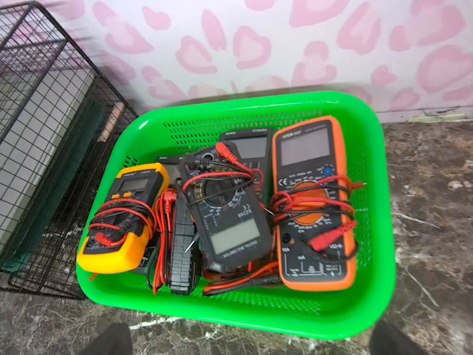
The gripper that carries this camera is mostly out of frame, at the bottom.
Q: Find: distance between gripper tips and the multimeters @ x=231, y=220. Tell me briefly.
A: Straight-line range from the fingertips to the multimeters @ x=231, y=220: 15.4 centimeters.
